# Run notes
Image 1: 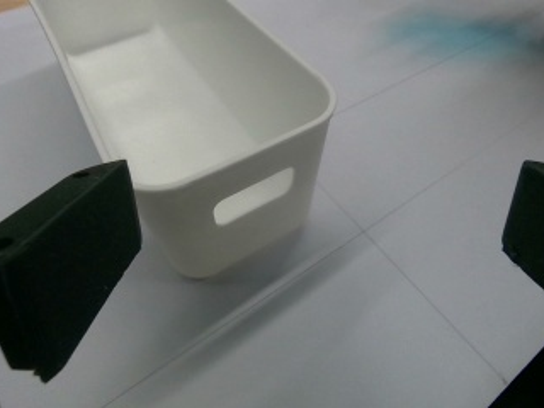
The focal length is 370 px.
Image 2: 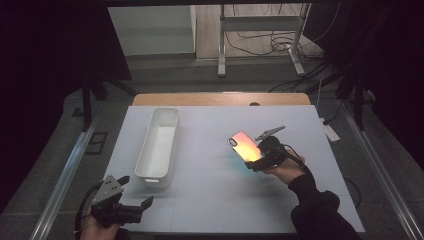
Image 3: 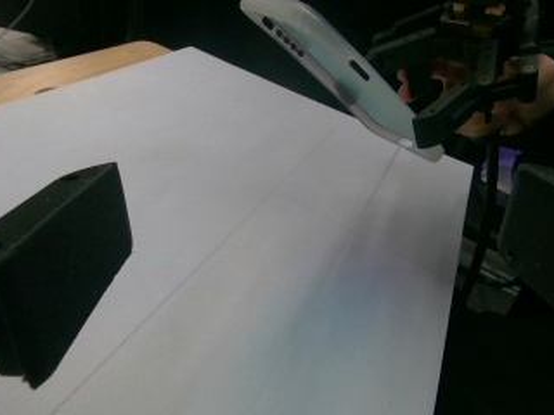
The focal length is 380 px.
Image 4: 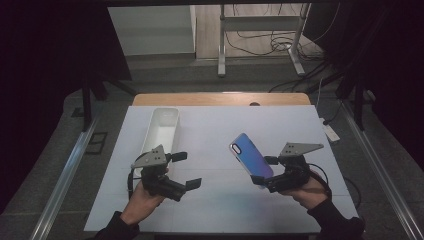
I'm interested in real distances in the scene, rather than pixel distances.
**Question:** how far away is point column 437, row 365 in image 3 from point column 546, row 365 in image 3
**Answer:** 9.7 cm

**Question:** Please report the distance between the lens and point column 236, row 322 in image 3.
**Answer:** 27.5 cm

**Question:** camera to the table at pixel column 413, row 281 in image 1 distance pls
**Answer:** 20.7 cm

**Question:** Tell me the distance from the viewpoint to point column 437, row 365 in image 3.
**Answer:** 28.1 cm

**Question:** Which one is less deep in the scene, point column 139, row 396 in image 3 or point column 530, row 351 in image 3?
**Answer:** point column 139, row 396 in image 3

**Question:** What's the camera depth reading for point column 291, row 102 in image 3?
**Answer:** 57.1 cm

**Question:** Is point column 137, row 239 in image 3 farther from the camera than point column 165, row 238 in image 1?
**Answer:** yes

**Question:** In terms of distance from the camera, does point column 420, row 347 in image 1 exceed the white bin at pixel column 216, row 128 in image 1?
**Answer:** no

